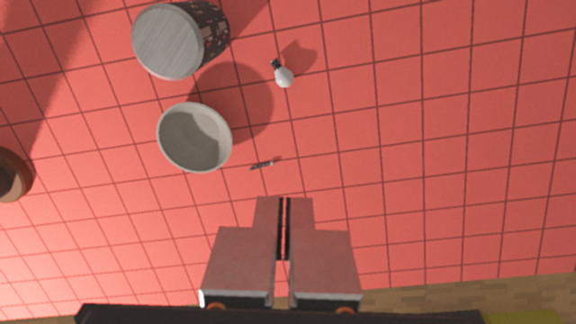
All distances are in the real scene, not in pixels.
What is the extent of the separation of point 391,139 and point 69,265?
1.880 feet

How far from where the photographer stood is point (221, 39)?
0.371 m

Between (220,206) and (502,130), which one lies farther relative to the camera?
(220,206)

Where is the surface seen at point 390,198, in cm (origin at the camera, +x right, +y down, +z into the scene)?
(14.8, 5.3, 50.2)

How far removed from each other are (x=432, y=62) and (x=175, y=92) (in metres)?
0.322

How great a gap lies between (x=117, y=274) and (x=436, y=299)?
1.601 m

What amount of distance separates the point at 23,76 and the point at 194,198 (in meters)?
0.274

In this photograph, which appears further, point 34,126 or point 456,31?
point 34,126

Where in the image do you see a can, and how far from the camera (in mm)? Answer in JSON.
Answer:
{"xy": [179, 37], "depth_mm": 302}

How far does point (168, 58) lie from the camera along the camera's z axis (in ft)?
1.020

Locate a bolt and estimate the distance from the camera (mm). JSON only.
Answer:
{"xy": [263, 165], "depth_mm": 484}

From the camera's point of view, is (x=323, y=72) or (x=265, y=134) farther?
(x=265, y=134)

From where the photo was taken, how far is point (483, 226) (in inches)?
20.18

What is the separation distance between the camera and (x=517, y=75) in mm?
415

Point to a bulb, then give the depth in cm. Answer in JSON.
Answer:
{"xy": [282, 74], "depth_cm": 41.3}

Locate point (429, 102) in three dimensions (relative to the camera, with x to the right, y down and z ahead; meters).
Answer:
(0.178, -0.075, 0.436)

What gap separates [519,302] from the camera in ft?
5.570

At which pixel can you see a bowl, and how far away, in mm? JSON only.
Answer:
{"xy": [194, 137], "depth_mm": 473}

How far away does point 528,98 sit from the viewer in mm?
427

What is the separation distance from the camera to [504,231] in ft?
1.688

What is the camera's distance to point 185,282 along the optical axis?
1.971 feet
